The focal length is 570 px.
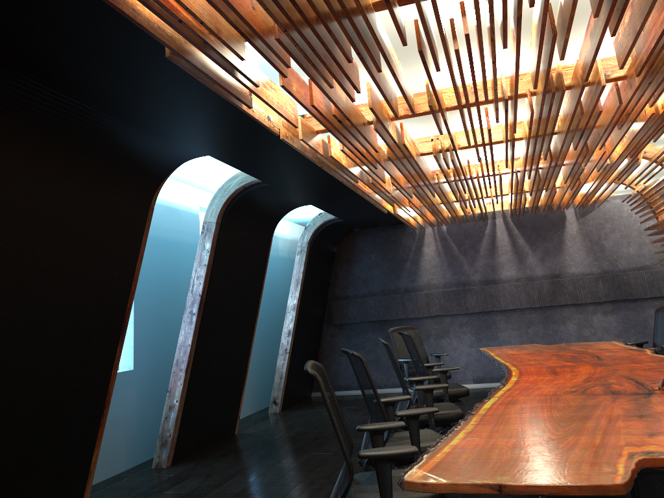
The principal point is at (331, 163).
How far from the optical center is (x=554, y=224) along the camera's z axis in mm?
10316

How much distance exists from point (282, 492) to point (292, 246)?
7652 mm

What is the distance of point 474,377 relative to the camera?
10.1m

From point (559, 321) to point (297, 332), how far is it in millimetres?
4562

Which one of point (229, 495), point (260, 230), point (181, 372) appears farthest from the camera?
point (260, 230)

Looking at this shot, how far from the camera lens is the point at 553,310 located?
1001cm

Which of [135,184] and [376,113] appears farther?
[135,184]

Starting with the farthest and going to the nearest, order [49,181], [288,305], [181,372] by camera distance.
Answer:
[288,305] → [181,372] → [49,181]

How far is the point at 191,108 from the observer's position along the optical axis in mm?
4237

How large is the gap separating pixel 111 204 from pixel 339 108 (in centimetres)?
227

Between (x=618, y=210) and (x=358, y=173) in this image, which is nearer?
(x=358, y=173)

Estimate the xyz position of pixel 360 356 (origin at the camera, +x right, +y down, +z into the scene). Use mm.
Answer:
(192, 1315, 3881)

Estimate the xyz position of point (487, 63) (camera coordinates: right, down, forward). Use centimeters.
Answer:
(142, -92, 519)

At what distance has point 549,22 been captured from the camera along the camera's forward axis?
3330 millimetres

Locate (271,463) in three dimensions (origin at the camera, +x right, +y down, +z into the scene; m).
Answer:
(-0.64, 3.19, 6.04)

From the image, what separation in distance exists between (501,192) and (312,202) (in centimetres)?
267

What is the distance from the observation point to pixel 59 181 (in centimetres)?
437

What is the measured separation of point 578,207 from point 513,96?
21.5 feet

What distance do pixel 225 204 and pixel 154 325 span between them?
190cm

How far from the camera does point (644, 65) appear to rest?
3829 millimetres

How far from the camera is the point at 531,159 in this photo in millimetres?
6226

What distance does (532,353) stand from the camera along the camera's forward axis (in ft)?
22.4

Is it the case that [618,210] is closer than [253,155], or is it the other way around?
[253,155]
